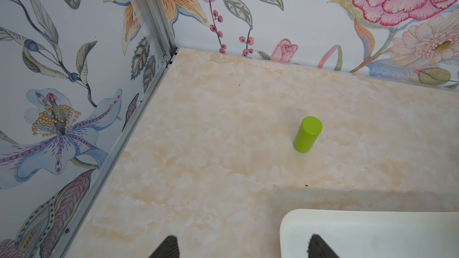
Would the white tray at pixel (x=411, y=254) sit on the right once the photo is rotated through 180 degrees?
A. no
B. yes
A.
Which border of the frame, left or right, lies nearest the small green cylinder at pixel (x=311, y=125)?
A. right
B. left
A.
